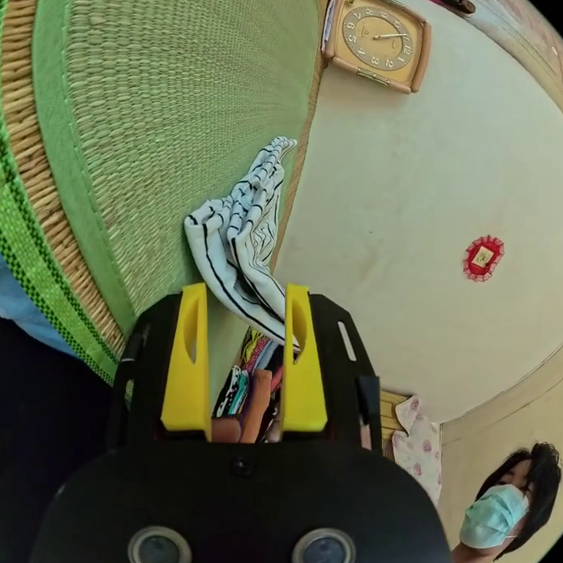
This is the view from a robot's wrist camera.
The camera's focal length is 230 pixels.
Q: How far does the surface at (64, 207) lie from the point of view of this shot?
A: 7.2 centimeters
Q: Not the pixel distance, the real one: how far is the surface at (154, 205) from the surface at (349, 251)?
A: 151.0 centimeters
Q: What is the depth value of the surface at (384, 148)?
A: 110.9 centimeters
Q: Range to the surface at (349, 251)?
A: 154.5 centimeters
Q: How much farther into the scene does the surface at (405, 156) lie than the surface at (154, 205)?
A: 96.2 centimeters
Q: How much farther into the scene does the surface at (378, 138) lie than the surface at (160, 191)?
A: 93.4 centimeters
